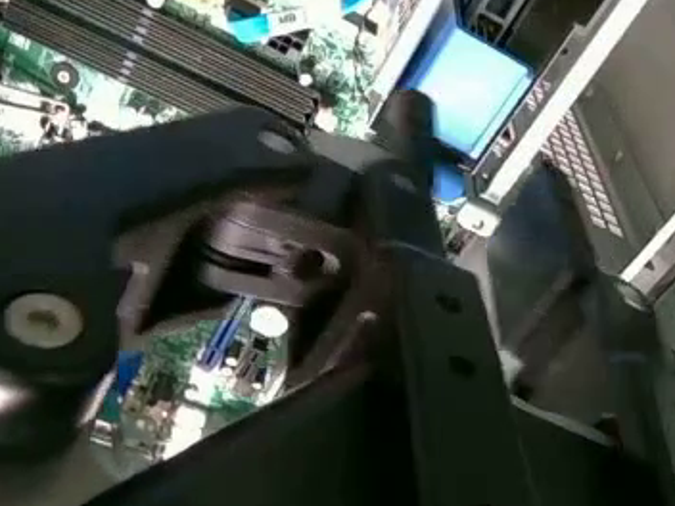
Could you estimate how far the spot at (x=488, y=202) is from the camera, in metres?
0.194 m
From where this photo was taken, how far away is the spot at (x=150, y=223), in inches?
3.5 in
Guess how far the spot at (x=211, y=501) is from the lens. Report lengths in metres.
0.066 m
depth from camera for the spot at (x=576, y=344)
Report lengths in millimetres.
119 mm
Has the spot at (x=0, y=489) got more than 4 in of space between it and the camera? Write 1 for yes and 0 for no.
0
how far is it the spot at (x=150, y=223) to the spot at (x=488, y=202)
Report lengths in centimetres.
12.2 cm
